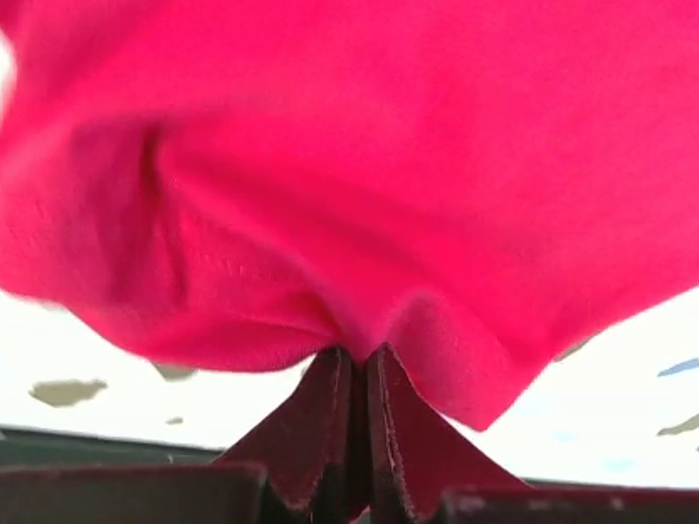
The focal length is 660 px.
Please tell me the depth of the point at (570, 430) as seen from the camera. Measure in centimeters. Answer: 21.9 centimeters.
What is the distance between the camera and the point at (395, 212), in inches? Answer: 5.8 inches.
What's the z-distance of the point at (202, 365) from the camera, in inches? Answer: 6.4 inches.
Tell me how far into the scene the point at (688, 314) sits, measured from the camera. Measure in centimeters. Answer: 19.3 centimeters.
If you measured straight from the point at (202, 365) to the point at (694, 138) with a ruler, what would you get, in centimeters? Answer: 12.7 centimeters.
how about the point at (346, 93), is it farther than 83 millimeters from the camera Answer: Yes.
